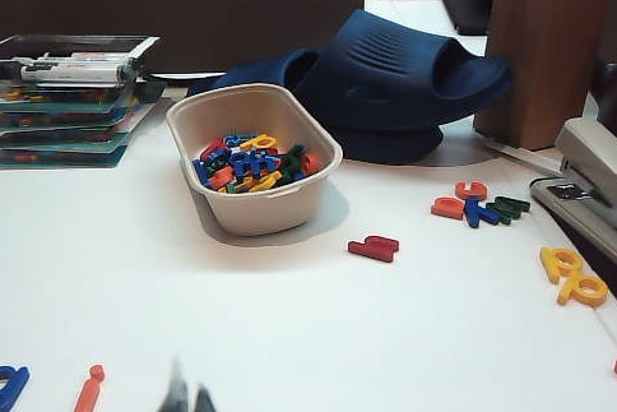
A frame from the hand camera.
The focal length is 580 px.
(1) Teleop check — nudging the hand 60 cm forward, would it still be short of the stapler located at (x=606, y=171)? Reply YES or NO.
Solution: NO
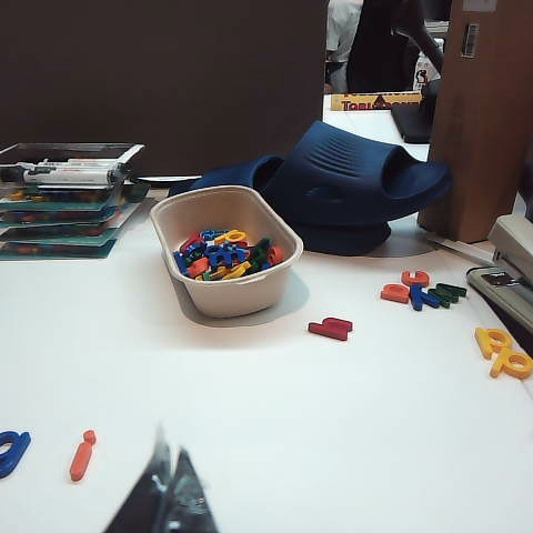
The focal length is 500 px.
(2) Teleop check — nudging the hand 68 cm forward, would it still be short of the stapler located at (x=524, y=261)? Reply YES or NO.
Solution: NO
